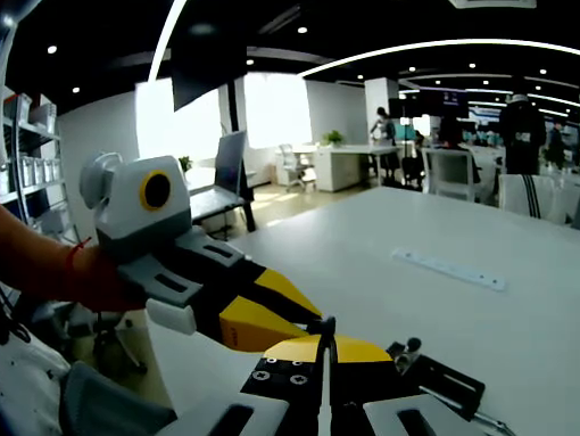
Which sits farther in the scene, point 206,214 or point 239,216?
point 239,216

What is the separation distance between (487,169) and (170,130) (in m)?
4.637

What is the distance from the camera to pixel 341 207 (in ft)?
3.151

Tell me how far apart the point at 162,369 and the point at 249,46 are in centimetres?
434.3

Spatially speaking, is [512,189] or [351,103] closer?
[512,189]

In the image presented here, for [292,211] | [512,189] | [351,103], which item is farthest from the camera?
[351,103]

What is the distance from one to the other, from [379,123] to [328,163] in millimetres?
1402

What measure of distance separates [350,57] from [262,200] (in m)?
3.456

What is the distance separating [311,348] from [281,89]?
5.578 meters

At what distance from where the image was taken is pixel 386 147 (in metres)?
3.797

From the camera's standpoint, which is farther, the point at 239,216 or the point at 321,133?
the point at 321,133

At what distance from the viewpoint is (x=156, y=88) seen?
10.760 feet

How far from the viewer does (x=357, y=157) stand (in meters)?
4.366

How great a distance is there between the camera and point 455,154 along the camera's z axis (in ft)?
4.873

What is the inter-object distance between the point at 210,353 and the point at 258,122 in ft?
16.245

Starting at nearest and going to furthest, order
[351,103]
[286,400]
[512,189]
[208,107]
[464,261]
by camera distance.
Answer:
1. [286,400]
2. [464,261]
3. [512,189]
4. [208,107]
5. [351,103]

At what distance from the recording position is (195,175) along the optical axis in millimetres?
2943

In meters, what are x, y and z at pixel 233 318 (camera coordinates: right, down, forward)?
(-0.032, 0.054, 0.121)

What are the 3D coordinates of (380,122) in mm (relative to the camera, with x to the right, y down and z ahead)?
(1710, -1878, 4194)

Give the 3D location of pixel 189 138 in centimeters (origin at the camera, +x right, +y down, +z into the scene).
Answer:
(-182.4, -140.1, 388.4)

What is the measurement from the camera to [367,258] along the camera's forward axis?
0.573 m

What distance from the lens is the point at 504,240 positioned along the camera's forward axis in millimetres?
514

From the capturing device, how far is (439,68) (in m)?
4.243
